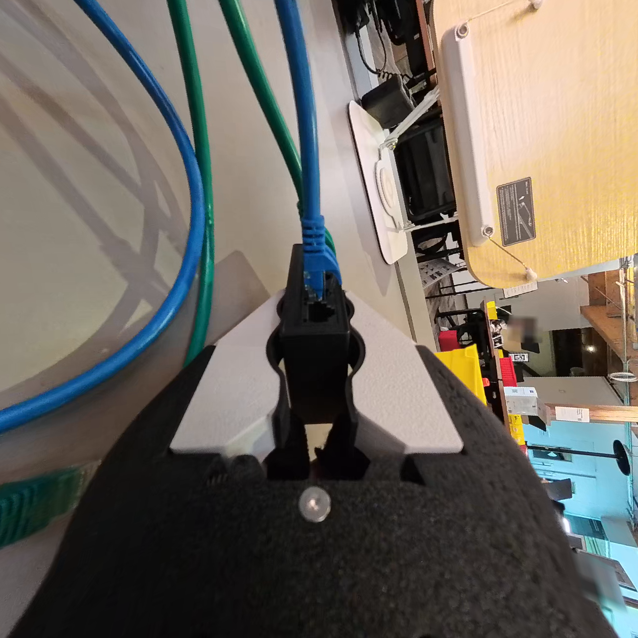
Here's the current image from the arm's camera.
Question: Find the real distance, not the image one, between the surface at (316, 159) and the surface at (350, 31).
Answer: ~50.1 centimetres

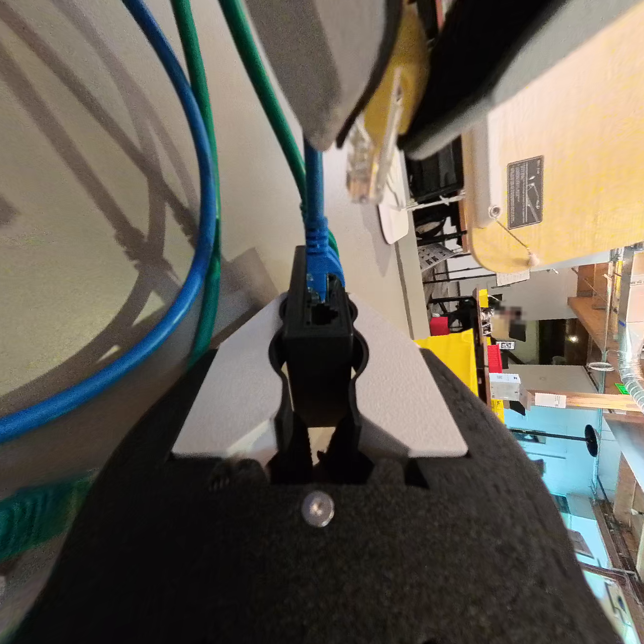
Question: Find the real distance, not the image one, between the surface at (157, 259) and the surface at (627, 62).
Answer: ~46.6 centimetres

